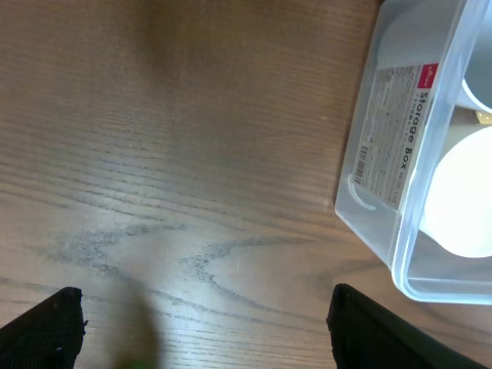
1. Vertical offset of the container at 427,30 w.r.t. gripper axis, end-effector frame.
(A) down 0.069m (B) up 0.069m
(B)
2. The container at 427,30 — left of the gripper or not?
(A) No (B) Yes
(A)
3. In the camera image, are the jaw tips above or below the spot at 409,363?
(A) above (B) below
(A)
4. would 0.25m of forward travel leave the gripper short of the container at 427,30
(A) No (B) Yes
(A)
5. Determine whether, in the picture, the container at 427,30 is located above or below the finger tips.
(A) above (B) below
(A)
